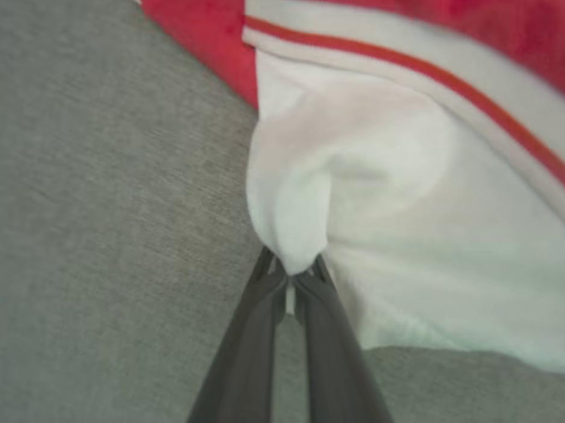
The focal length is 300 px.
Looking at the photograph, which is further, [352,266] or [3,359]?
[3,359]

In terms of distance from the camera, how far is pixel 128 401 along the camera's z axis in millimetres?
118

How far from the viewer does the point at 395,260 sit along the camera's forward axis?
0.103 meters

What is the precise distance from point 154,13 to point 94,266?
93 mm

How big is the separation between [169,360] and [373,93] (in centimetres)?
12.2

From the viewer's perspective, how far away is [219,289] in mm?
109

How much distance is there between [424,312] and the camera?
0.102 meters

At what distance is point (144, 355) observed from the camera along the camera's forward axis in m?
0.114

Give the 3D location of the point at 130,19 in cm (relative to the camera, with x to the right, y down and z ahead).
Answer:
(-5.5, -6.9, 10.3)

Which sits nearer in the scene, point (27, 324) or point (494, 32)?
point (494, 32)

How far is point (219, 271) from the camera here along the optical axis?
0.355 ft

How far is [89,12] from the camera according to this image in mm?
104

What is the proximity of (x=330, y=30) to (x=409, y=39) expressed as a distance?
2.5 cm

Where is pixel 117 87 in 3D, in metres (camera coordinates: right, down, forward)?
(-0.060, -0.045, 0.105)

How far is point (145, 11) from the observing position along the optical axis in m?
0.097

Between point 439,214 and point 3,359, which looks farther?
point 3,359

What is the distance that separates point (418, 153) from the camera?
0.315 ft

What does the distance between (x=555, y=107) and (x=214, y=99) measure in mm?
114

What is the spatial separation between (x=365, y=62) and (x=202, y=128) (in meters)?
0.059

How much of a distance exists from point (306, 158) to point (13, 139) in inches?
4.41

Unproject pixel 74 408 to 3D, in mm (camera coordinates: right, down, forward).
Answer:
(-88, 83, 121)
